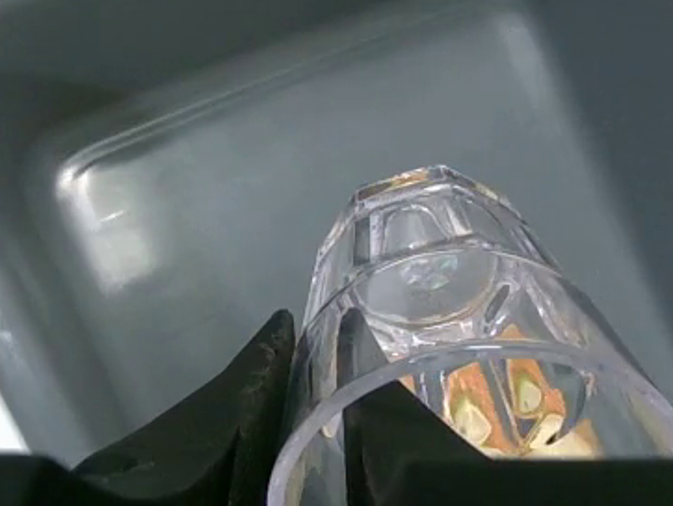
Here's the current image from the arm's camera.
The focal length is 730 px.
Q1. How far off is point (x=413, y=75) from whoever took this picture?
(1) 0.066 m
(2) 0.235 m
(3) 0.125 m
(4) 0.443 m
A1. 4

Q2. If I drew a straight line from point (x=584, y=0) to point (x=151, y=309), how long would it be?
(1) 0.174 m
(2) 0.102 m
(3) 0.060 m
(4) 0.296 m
A2. 4

Q3. Estimate the distance from the camera to point (x=51, y=25).
(1) 0.166 m
(2) 0.270 m
A3. 2

Q4. Depth to point (x=512, y=121), please.
(1) 0.785 m
(2) 1.341 m
(3) 0.459 m
(4) 0.269 m
A4. 3

Q5. Does point (x=491, y=62) lie beyond 0.2 m of the camera?
(1) No
(2) Yes
A5. 2

